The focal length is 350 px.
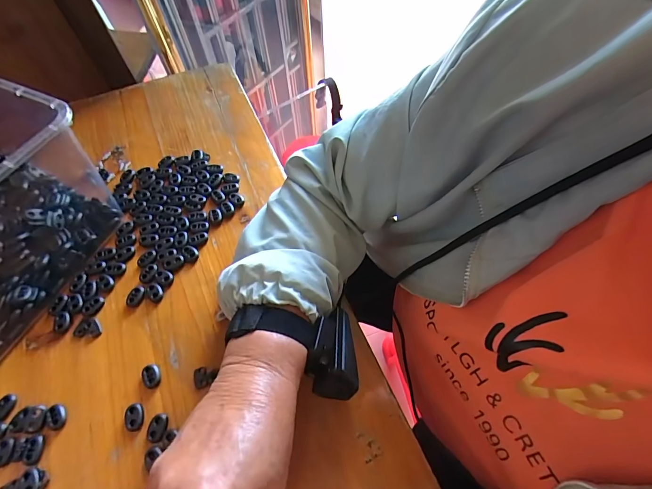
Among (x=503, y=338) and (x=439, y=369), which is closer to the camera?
(x=503, y=338)

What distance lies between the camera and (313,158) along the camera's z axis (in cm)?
33.5

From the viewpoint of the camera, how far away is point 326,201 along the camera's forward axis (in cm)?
31.8

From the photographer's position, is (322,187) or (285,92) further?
(285,92)

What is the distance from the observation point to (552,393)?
0.213 m

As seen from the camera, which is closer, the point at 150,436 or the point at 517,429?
the point at 517,429

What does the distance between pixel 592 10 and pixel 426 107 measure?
0.087m

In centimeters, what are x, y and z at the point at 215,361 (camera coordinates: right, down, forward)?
(-10.4, 11.0, 32.6)

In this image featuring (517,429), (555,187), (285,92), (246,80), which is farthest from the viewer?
(285,92)

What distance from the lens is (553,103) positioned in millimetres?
168

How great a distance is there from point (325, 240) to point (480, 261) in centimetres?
13.2

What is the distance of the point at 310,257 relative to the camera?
0.290 meters

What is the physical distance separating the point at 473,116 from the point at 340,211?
0.151 m

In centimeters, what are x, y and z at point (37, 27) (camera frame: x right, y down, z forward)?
(-44.5, -33.5, 53.5)

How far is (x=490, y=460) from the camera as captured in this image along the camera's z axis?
25.5 cm

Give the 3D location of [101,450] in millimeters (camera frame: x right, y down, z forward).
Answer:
(-189, 173, 291)

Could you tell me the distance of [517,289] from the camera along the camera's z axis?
0.210 metres

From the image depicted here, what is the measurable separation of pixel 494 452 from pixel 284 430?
155 millimetres

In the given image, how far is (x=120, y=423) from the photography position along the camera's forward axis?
30.1cm

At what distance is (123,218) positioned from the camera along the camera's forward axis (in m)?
0.408

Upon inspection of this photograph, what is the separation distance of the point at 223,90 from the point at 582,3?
19.25 inches

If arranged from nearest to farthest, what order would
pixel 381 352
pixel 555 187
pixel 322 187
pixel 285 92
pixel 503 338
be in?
pixel 555 187
pixel 503 338
pixel 322 187
pixel 285 92
pixel 381 352

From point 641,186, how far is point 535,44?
3.38 inches
